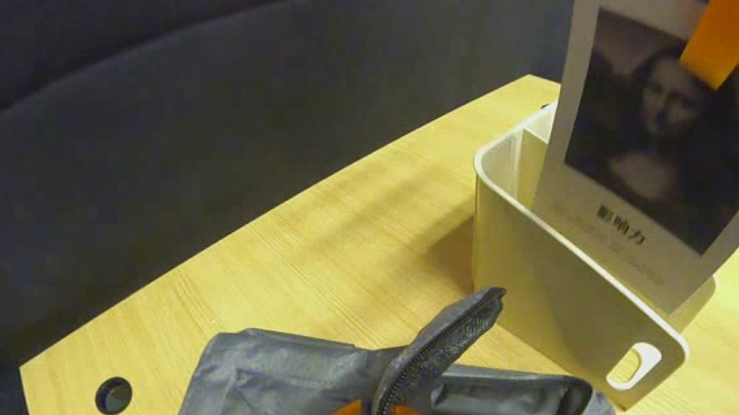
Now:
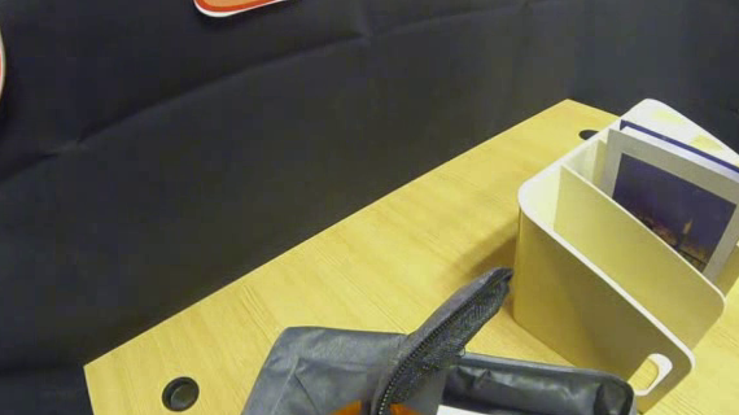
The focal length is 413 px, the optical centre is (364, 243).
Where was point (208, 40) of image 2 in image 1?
[125, 4]
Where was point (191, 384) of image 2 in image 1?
[124, 385]
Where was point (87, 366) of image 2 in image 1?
[23, 367]
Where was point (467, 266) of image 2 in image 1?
[422, 247]
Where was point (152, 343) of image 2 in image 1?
[85, 340]
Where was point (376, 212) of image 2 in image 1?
[321, 192]
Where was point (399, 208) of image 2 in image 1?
[347, 187]
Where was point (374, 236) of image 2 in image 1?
[318, 218]
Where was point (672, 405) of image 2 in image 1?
[660, 399]
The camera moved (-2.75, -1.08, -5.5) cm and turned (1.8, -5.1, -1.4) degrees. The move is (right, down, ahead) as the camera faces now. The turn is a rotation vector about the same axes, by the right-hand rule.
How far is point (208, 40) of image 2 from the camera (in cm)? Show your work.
In image 1: (125, 4)
Lens distortion: too large to triangulate
Depth ≈ 33.9 cm
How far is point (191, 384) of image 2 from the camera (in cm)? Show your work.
In image 1: (124, 385)
Lens distortion: too large to triangulate
Depth ≈ 48.6 cm
